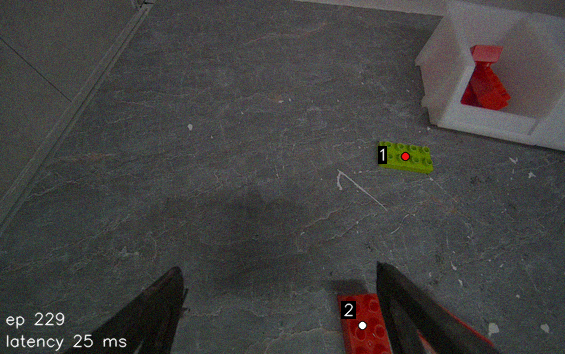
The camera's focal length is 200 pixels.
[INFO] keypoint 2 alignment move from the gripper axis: 67 millimeters right / 92 millimeters down
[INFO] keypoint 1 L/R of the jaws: Right
